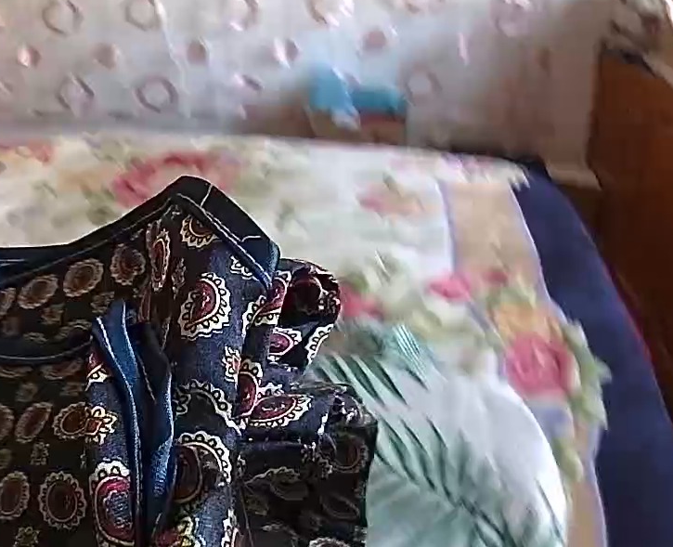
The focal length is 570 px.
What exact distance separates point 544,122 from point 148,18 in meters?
1.435

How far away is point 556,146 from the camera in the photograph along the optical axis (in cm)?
205.3

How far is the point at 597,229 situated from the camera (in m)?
1.975

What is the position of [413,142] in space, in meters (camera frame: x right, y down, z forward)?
(0.289, -0.467, 2.076)

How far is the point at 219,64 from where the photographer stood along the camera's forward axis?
6.413 ft

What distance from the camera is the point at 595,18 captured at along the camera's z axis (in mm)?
1807

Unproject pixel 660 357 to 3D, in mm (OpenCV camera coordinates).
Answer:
(951, 197, 1503)

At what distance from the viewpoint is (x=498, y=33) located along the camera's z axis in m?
1.869

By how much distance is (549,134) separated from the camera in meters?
2.033

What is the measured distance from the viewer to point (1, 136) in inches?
81.94

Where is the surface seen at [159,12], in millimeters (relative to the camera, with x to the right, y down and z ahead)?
(-560, -927, 1850)

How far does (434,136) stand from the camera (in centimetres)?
206.2

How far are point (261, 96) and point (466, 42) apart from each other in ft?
2.451

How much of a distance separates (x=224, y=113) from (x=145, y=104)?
0.295 metres

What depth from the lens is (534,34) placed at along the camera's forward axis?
1860 mm
